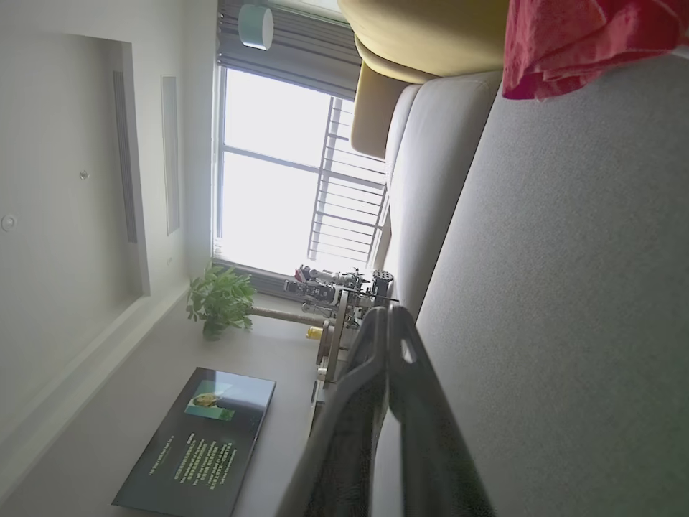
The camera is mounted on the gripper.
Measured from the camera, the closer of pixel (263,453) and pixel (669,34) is pixel (669,34).
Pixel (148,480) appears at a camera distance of 2.3 metres.
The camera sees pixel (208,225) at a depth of 4.0 metres.
